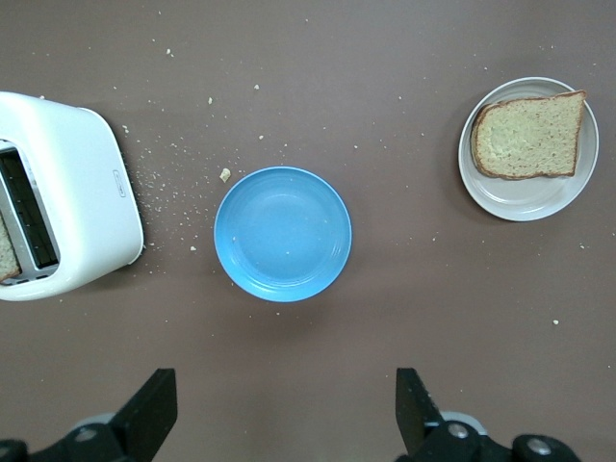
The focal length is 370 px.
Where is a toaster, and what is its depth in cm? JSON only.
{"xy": [67, 192], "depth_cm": 40.4}
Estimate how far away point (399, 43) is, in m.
0.517
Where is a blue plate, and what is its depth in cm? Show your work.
Location: (282, 235)
Endpoints: (214, 234), (351, 234)
Apparent size = 351 − 214 = 137 px
True size ≈ 19.9 cm
Distance = focal length × true size ÷ apparent size = 370 × 19.9 ÷ 137 = 53.7 cm
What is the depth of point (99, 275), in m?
0.469
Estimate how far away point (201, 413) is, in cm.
61.3
